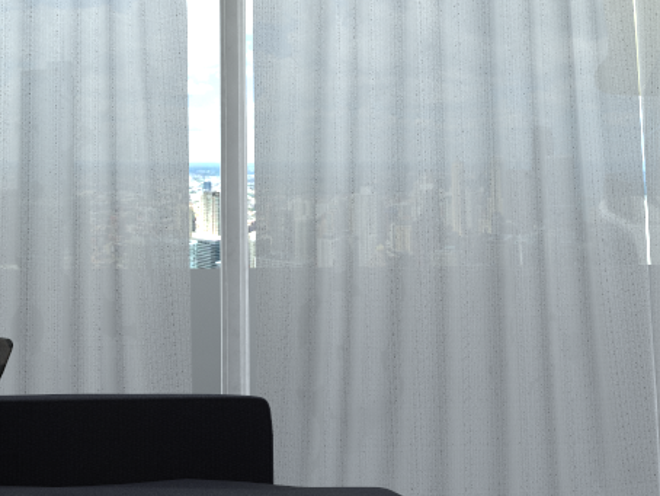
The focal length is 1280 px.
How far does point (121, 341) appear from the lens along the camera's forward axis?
3.49 metres

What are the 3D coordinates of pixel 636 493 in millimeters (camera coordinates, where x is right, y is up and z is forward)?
(845, -677, 3578)

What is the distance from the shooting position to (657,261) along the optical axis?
3.65 meters

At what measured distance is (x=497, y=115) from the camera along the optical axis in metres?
3.63

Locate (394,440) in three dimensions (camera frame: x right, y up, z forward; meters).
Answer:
(0.17, -0.52, 3.50)

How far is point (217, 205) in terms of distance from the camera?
12.2 feet

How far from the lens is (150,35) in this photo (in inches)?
143

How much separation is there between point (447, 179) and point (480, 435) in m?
0.72

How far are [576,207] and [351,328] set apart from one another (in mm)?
719

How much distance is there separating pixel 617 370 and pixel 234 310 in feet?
3.57

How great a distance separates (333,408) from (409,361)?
0.80 feet

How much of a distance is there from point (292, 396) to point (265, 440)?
2.02ft

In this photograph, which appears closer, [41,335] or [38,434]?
[38,434]

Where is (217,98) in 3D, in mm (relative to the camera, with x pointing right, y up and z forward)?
(-330, 438, 3739)

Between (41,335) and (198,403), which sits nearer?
(198,403)

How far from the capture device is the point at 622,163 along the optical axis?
145 inches

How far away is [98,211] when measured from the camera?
11.8 feet

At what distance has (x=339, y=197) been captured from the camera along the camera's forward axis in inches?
142

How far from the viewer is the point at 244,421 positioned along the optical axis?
9.50 ft

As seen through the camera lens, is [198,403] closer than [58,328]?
Yes

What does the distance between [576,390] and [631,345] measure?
8.0 inches
